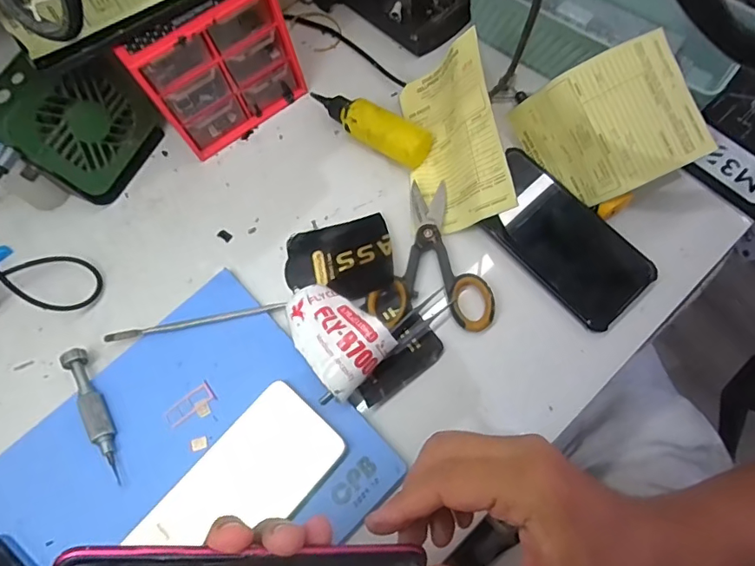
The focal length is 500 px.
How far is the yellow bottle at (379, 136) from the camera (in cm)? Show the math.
Edge pixels: (311, 94), (429, 153)
Physical size across the view ≈ 12.1 cm
Apparent size = √((429 - 311)² + (153 - 94)²) = 132 px
Depth = focal length × physical size / apparent size = 500 × 12.1 / 132 = 45.8 cm
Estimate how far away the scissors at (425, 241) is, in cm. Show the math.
Edge pixels: (414, 181), (480, 331)
Physical size across the view ≈ 13.8 cm
Apparent size = √((480 - 414)² + (331 - 181)²) = 164 px
Depth = focal length × physical size / apparent size = 500 × 13.8 / 164 = 42.1 cm
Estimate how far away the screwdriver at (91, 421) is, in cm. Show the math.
Edge pixels: (70, 349), (121, 481)
Physical size across the view ≈ 10.7 cm
Apparent size = √((121 - 70)² + (481 - 349)²) = 142 px
Depth = focal length × physical size / apparent size = 500 × 10.7 / 142 = 37.7 cm
